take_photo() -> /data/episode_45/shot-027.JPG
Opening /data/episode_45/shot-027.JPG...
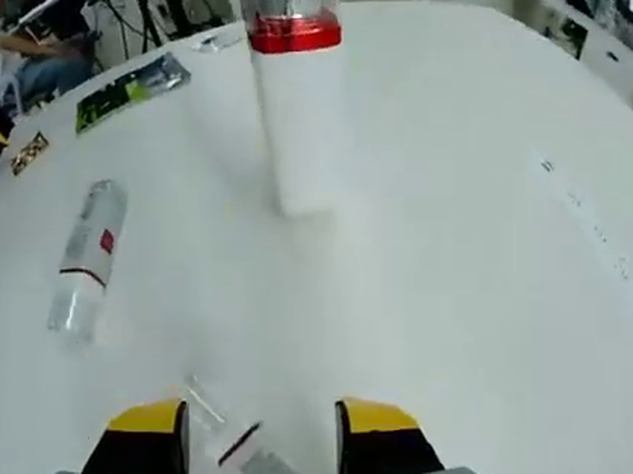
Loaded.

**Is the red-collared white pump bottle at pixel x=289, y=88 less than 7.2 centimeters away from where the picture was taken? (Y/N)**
N.

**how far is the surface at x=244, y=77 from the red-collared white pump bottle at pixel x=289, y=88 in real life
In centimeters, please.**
24.0 centimeters.

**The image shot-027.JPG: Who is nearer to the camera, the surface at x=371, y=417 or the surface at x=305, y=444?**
The surface at x=371, y=417.

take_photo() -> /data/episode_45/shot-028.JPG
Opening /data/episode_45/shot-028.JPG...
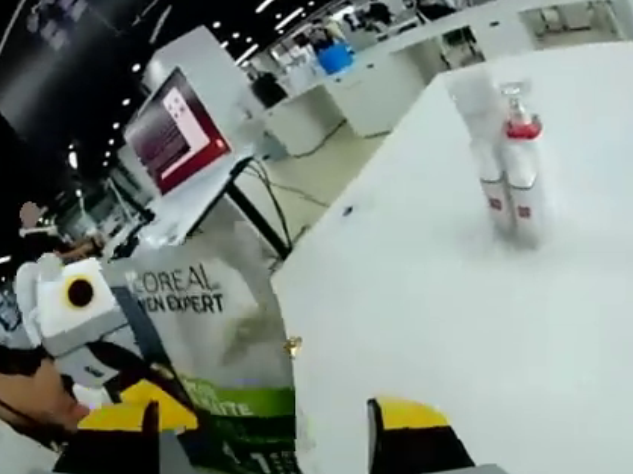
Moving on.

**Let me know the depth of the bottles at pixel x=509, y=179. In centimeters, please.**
27.7 centimeters.

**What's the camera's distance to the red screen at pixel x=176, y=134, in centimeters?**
64.6 centimeters.

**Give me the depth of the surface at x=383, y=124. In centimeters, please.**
292.0 centimeters.

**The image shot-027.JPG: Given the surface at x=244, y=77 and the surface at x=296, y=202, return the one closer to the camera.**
The surface at x=296, y=202.

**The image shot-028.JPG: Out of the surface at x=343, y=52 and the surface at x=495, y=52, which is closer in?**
The surface at x=495, y=52.

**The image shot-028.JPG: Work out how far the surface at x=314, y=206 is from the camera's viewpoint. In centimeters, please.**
264.2 centimeters.

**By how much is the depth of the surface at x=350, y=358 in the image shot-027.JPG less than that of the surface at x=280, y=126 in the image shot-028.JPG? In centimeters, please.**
360.5 centimeters.

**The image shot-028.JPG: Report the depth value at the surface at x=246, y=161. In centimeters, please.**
59.3 centimeters.

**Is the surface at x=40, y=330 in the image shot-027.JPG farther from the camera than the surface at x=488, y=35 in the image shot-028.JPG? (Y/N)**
N.

